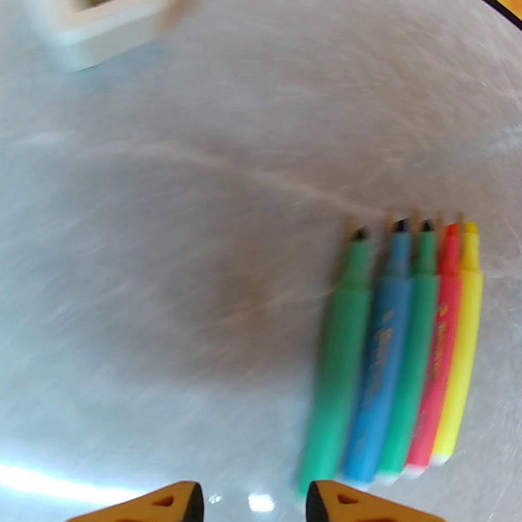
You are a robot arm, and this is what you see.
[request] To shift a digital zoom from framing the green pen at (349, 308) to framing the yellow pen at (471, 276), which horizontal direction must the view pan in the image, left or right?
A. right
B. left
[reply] A
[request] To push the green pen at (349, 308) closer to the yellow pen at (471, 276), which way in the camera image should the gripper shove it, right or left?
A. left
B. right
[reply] B
